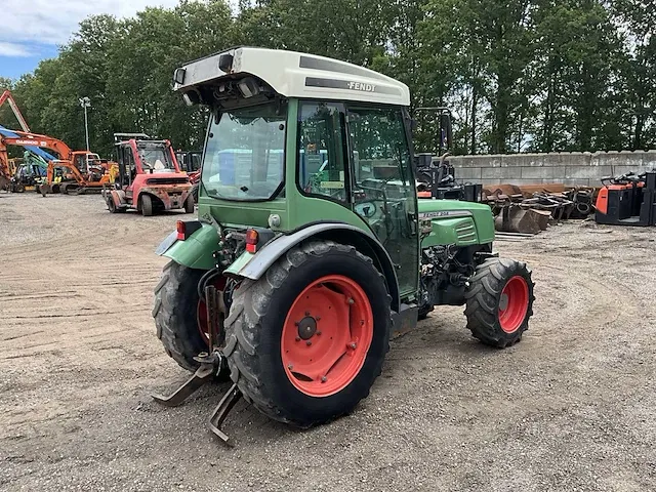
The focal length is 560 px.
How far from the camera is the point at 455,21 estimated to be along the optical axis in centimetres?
2489

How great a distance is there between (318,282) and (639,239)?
31.8ft

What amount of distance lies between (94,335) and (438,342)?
3.38 metres

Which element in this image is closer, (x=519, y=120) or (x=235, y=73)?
(x=235, y=73)

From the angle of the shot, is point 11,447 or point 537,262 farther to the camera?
point 537,262

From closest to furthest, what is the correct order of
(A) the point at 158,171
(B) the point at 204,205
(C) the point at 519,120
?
(B) the point at 204,205, (A) the point at 158,171, (C) the point at 519,120

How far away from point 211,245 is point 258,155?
0.76 m

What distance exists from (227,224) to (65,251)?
28.3ft

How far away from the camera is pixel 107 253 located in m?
10.9

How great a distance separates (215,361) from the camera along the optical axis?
11.8 feet

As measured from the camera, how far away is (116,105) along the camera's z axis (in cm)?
4434

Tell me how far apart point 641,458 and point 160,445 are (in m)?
2.77

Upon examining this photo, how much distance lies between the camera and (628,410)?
373cm

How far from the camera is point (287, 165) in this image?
343cm

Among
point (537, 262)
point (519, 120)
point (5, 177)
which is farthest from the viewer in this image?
point (5, 177)

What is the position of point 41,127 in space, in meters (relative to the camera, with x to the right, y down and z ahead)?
(-27.22, -11.25, 53.19)

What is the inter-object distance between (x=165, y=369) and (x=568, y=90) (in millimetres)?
23509

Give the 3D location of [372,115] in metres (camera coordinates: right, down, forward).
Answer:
(0.32, -0.93, 3.98)

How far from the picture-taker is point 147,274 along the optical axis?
8.77 m

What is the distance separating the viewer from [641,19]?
22.5 m

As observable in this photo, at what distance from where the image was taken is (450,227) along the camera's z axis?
4969mm

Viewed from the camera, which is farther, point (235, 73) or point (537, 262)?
point (537, 262)

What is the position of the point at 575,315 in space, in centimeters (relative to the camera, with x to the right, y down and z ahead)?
(266, 74, 602)
